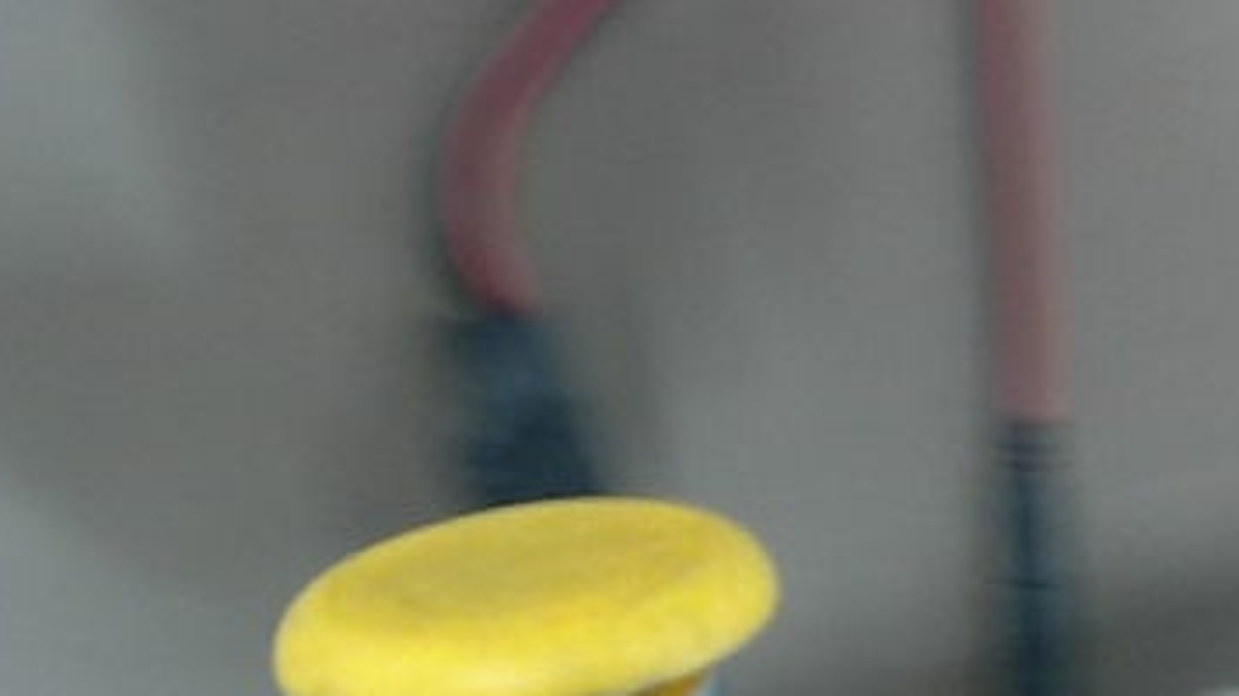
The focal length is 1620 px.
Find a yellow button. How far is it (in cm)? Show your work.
Pixel: (554, 606)
Edges: (273, 658), (774, 574)
Apparent size = sqrt((774 - 273)^2 + (658 - 574)^2) = 508 px
Actual size: about 4.1 cm
Depth = focal length * actual size / apparent size = 1620 * 4.1 / 508 = 13.1 cm
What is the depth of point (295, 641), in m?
0.132
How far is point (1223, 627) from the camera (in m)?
0.268
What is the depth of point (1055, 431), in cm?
25.3
